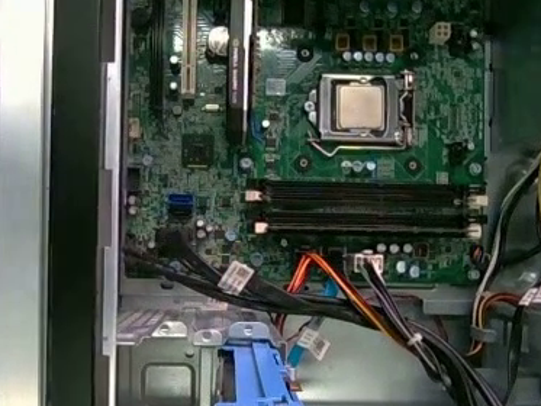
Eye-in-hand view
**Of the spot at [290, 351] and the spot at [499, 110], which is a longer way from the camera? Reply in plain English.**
Checking the spot at [290, 351] against the spot at [499, 110], the farther from the camera turns out to be the spot at [499, 110].

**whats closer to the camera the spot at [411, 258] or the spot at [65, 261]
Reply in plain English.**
Looking at the spot at [411, 258] and the spot at [65, 261], the camera sits closer to the spot at [65, 261].

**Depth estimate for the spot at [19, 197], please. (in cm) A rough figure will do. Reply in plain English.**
The spot at [19, 197] appears at a camera distance of 39 cm.

